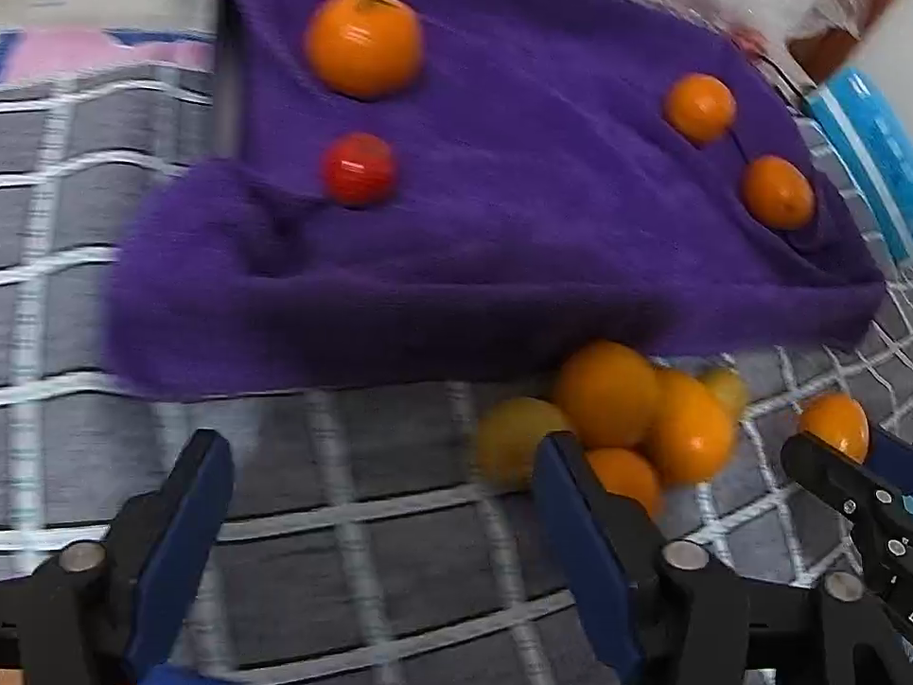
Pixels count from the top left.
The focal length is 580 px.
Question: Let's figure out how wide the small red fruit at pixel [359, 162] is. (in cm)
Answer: 2

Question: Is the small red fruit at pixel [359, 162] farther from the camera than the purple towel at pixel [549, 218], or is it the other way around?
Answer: purple towel

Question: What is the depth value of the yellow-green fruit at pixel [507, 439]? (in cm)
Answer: 15

